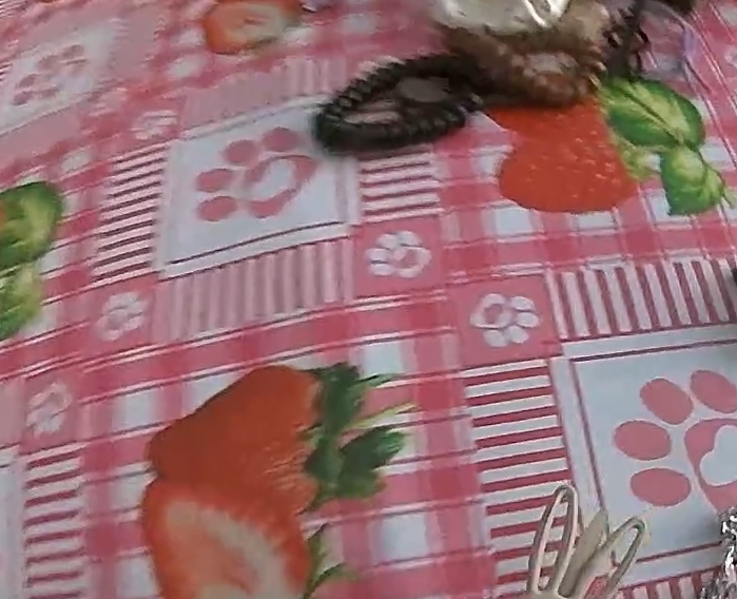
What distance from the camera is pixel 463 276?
0.667 ft

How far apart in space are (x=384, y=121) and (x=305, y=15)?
9.9 centimetres

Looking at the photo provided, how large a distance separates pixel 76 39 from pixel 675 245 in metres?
0.329

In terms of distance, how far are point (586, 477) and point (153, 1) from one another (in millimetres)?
331

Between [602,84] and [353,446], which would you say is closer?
[353,446]

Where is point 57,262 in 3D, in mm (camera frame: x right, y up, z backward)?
(-125, 21, -240)

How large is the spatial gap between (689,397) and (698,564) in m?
0.050

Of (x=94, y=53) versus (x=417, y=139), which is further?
(x=94, y=53)

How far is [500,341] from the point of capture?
19.1cm

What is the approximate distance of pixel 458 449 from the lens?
6.93 inches

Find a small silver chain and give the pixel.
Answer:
(728,562)

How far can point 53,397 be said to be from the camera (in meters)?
0.211

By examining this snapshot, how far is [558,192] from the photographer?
0.215m

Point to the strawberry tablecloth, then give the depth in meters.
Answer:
(323, 330), 0.201 meters

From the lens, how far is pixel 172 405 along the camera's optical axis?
0.199 m

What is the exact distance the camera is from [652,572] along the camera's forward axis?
150 millimetres

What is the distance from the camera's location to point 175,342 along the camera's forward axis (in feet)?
0.690

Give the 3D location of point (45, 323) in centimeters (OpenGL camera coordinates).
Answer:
(-12.4, -0.2, -22.7)

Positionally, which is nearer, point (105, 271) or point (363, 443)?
point (363, 443)
